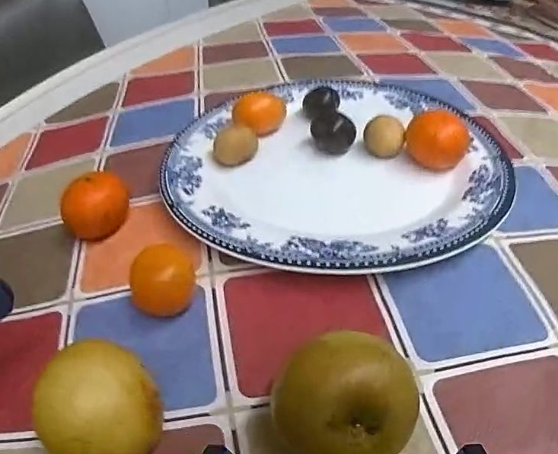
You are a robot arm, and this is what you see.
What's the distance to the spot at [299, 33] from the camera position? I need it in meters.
The spot at [299, 33] sits about 0.526 meters away.

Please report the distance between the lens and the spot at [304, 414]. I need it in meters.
0.132 meters or so.

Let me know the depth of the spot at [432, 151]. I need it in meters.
Its depth is about 0.271 meters.

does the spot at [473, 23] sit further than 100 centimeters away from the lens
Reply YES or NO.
NO

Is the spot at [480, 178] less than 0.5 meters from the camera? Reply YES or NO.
YES

